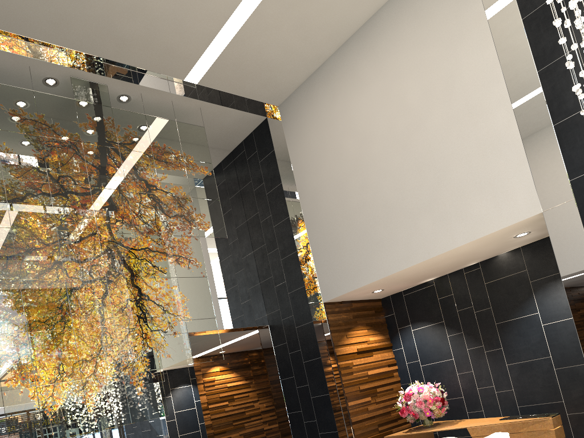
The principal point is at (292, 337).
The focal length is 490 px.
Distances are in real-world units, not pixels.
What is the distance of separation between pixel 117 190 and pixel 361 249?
3.17 meters

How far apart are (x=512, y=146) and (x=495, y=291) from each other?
213 cm

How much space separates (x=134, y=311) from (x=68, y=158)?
1.93 metres

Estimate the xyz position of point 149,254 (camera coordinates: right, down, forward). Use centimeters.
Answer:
(-178, -103, 612)

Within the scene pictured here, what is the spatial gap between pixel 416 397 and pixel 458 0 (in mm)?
4651

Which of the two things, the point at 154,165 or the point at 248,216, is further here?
the point at 248,216

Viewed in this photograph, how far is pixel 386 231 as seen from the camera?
623cm

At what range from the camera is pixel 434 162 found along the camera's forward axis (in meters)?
5.63

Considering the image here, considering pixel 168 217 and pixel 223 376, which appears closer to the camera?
pixel 168 217

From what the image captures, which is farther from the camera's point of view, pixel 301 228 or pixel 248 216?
pixel 248 216

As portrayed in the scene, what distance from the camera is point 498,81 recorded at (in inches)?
197

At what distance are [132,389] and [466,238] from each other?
13.5 feet

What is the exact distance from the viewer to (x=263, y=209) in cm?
807

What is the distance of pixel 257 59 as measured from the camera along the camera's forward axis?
642 cm

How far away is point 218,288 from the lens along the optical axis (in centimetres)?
777

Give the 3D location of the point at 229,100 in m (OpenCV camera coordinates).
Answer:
(-0.91, -3.44, 7.16)

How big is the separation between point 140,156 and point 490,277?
487 cm

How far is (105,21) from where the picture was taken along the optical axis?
17.5ft

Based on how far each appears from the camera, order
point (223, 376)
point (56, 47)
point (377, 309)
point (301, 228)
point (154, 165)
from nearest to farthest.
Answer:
point (56, 47) < point (154, 165) < point (301, 228) < point (377, 309) < point (223, 376)

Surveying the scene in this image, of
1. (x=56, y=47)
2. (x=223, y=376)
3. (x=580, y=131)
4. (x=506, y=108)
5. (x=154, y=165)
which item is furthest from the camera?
(x=223, y=376)

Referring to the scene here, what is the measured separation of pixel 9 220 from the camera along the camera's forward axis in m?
5.19

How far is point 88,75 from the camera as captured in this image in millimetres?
6055

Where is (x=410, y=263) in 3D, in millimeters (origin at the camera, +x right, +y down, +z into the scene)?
(1449, -894, 5993)
